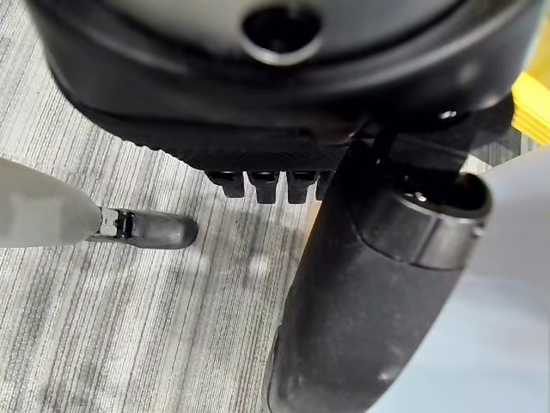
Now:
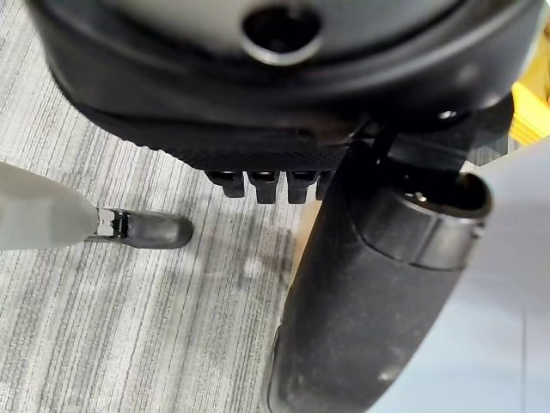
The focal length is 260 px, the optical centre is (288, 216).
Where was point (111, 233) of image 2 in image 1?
[114, 233]
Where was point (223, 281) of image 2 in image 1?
[228, 282]
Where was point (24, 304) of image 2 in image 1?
[28, 303]
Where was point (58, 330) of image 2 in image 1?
[62, 331]
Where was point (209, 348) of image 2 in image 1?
[213, 350]
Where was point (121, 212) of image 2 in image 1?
[125, 211]
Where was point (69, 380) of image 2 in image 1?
[72, 381]
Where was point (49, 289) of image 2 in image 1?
[53, 289]
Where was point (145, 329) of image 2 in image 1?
[149, 330]
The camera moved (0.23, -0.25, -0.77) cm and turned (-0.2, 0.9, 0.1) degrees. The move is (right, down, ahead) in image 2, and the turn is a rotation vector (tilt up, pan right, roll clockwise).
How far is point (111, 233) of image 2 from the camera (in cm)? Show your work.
In image 1: (114, 233)
Lens distortion: small
Without the rotation = (114, 233) rotated by (0.2, -0.9, -0.1) degrees = (108, 233)
Shift in x = 108 - 111 = -3 px, too small to triangulate
Depth by eye: about 44.5 cm
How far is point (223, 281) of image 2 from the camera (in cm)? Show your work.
In image 1: (228, 282)
Lens distortion: small
Without the rotation = (228, 282) rotated by (0.2, -0.9, -0.1) degrees = (224, 281)
Shift in x = 224 - 223 = 1 px, too small to triangulate
Depth by eye: about 51.5 cm
